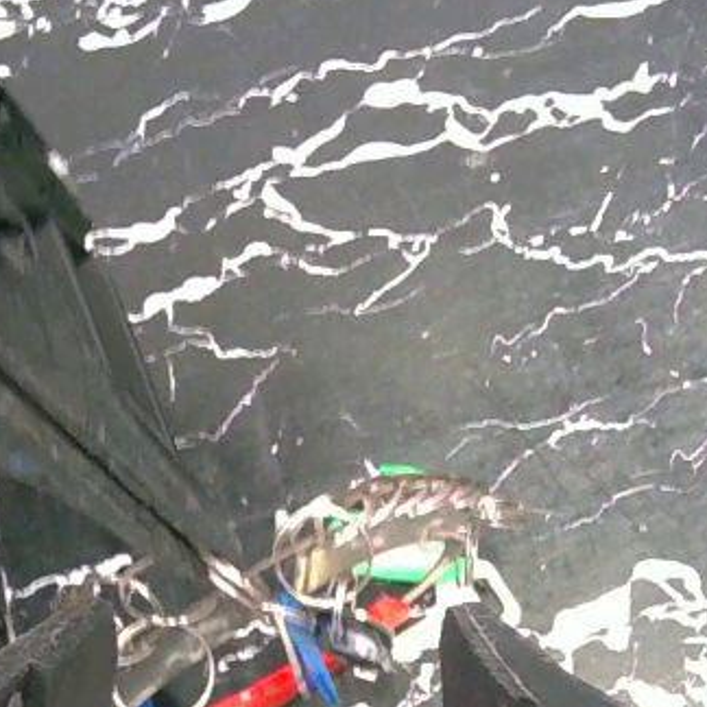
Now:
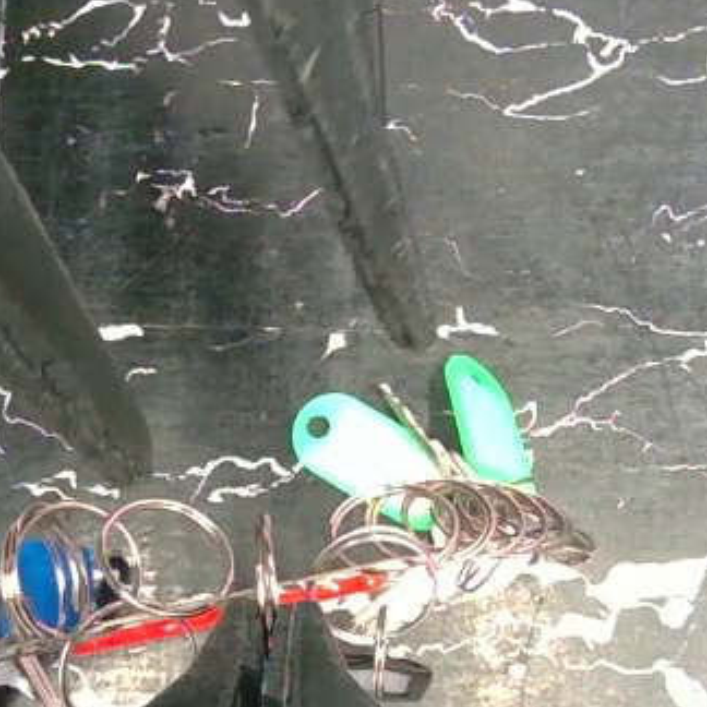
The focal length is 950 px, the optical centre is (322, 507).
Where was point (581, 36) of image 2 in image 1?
[393, 243]
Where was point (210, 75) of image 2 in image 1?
[135, 362]
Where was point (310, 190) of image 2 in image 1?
[230, 413]
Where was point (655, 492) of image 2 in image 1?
[567, 548]
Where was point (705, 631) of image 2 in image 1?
[648, 644]
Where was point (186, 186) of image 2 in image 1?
hidden
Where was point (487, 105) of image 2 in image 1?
[341, 313]
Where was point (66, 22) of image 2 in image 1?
hidden
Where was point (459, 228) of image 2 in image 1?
[348, 404]
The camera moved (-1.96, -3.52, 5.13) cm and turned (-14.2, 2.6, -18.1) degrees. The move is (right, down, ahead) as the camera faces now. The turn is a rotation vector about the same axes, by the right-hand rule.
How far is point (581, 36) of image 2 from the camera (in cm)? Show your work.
Match in image 1: (393, 243)
Lens distortion: small
Without the rotation = (393, 243) rotated by (14.2, -2.6, 18.1) degrees = (481, 4)
Disparity in x = 481 - 581 = -100 px
Pixels from centre = 481 - 322 = 159 px
Depth = (focal length * move right - pixels from centre * move ahead) / disparity = (950 * (-1.96) - 159 * 5.13) / (-100) = (-1862 - 815.67) / (-100) = -2677.67 / (-100) = 26.8 cm
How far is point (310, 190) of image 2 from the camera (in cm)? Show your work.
Match in image 1: (230, 413)
Lens distortion: small
Without the rotation = (230, 413) rotated by (14.2, -2.6, 18.1) degrees = (255, 134)
Disparity in y = 134 - 190 = -56 px
Pixels from centre = 134 - 507 = -373 px
Depth = (focal length * move down - pixels from centre * move ahead) / disparity = (950 * (-3.52) - (-373) * 5.13) / (-56) = (-3344 - (-1913.49)) / (-56) = -1430.51 / (-56) = 25.5 cm
